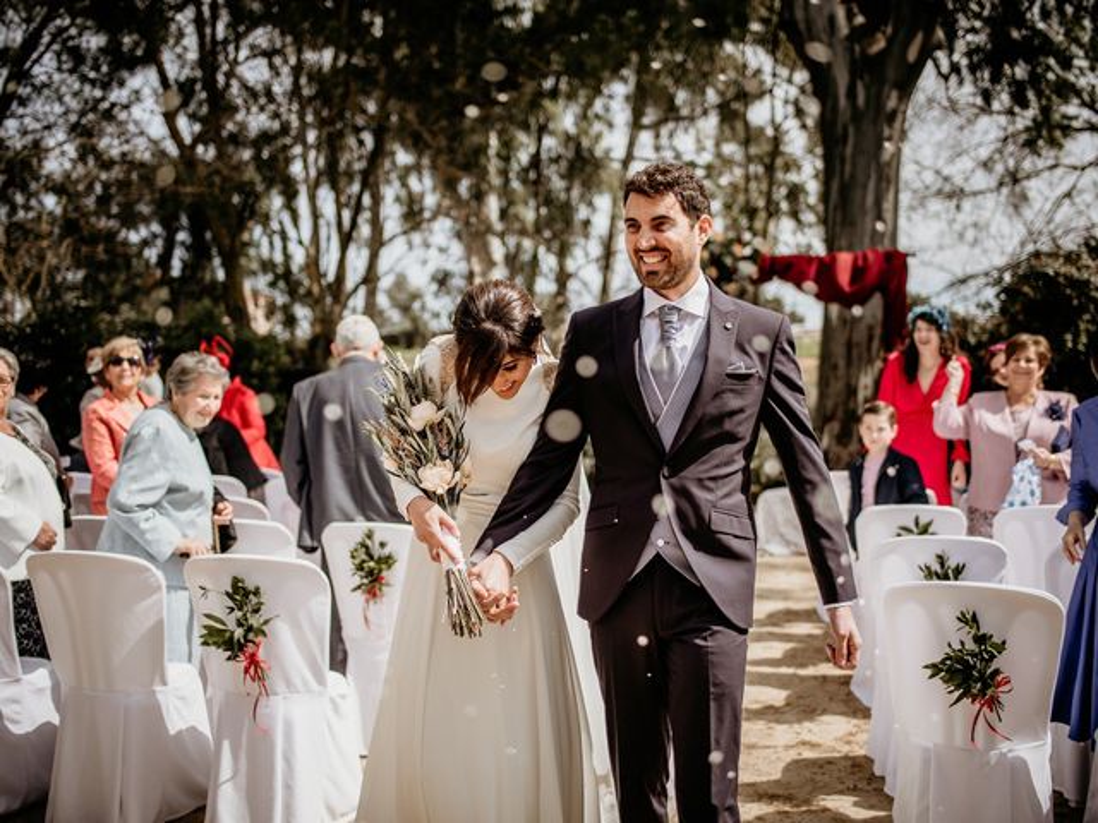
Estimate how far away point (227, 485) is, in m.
5.684
